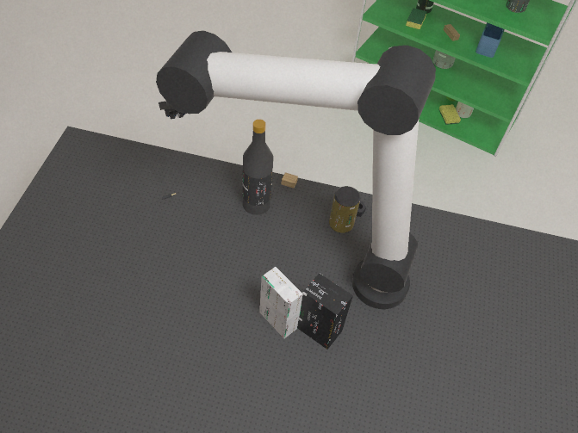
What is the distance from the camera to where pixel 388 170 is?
115.5 cm

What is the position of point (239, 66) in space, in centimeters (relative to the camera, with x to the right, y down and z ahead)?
(-8.7, -26.5, 108.0)

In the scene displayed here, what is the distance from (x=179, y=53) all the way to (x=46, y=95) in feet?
6.170

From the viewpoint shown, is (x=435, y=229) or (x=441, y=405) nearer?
(x=441, y=405)

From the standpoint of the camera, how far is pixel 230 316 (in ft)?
4.734

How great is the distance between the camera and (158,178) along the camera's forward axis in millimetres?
1684

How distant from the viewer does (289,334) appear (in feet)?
4.657

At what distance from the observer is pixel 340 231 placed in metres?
1.601

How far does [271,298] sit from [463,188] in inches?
57.60

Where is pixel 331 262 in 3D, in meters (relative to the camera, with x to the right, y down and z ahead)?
(0.108, 0.117, 1.555)

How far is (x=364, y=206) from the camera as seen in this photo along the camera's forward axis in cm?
164.6

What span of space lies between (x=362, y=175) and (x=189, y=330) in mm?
1344

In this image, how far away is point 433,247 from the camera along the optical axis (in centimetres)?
160.4

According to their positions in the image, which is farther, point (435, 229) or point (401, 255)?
point (435, 229)

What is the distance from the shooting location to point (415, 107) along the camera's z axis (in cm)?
99.8

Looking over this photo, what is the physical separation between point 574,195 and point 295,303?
5.718 ft

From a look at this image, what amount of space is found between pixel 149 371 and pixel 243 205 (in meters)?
0.511

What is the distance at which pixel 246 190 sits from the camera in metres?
1.564

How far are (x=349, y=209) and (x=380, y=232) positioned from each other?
232 millimetres

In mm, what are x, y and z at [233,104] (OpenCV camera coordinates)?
(-255, -509, 2770)
